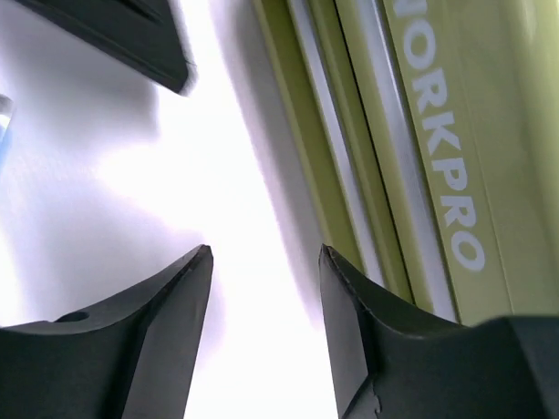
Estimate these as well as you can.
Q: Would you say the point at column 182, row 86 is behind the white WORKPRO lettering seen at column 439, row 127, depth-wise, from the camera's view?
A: yes
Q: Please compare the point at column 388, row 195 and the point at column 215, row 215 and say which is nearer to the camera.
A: point at column 388, row 195
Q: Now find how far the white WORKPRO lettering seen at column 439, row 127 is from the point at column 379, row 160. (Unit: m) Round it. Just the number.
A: 0.08
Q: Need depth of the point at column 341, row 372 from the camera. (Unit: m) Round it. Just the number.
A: 0.10
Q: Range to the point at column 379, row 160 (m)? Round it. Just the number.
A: 0.22
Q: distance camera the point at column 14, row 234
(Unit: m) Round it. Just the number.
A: 0.23
